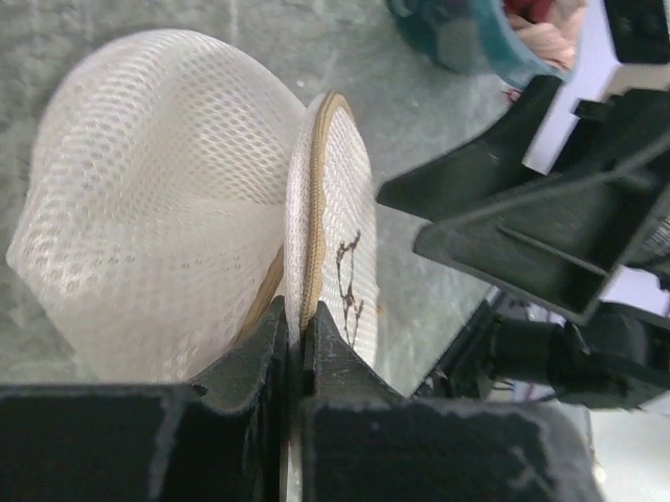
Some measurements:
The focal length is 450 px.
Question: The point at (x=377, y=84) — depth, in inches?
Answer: It's 13.2 inches away.

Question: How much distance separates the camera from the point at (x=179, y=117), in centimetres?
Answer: About 19.2 centimetres.

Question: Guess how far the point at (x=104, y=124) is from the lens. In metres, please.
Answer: Around 0.163 metres.

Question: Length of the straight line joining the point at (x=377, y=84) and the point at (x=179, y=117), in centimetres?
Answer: Somewhere around 18.6 centimetres.

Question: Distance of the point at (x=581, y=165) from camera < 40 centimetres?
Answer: Yes

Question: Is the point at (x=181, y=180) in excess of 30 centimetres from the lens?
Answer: No

